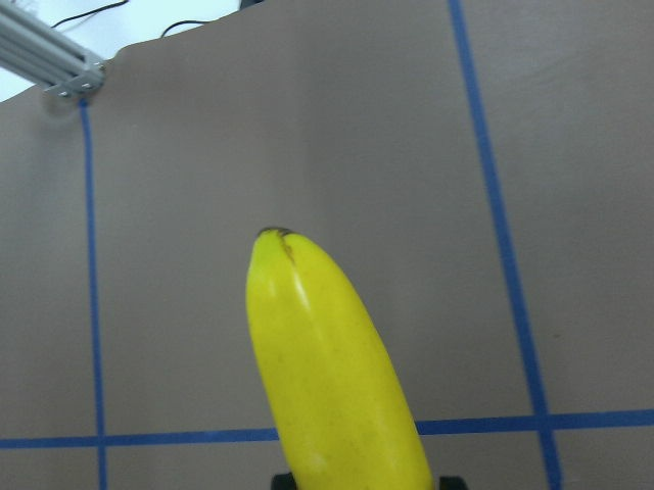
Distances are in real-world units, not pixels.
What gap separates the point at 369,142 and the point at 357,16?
4.68 inches

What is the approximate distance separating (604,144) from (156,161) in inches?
15.57

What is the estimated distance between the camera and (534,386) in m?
0.330

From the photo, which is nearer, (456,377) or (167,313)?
(456,377)

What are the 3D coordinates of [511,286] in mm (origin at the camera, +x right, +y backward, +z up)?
(135, -345, -31)

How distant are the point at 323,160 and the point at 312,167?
0.039ft

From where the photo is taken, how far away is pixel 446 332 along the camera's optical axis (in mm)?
356

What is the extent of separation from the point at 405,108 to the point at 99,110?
33.6 cm

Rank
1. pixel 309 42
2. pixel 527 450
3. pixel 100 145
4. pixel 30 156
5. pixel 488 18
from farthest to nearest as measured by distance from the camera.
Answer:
pixel 30 156
pixel 100 145
pixel 309 42
pixel 488 18
pixel 527 450

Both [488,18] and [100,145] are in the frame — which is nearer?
[488,18]

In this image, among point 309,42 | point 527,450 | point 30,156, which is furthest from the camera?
point 30,156

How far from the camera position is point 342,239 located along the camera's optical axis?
39.5 centimetres

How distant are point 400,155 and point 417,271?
0.096m

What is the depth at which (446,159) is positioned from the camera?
0.375 metres

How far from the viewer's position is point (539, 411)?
327mm

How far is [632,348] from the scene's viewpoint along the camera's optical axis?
12.32 inches

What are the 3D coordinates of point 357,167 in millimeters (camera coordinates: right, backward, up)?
(25, -400, 64)

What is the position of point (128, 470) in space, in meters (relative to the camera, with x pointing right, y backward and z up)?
(-0.185, -0.437, -0.211)

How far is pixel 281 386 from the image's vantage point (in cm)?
14.3

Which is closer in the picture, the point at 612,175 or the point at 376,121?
the point at 612,175

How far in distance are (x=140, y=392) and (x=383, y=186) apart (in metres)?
0.296

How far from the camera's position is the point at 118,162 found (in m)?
0.493

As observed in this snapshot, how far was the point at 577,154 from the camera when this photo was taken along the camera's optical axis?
34.1cm
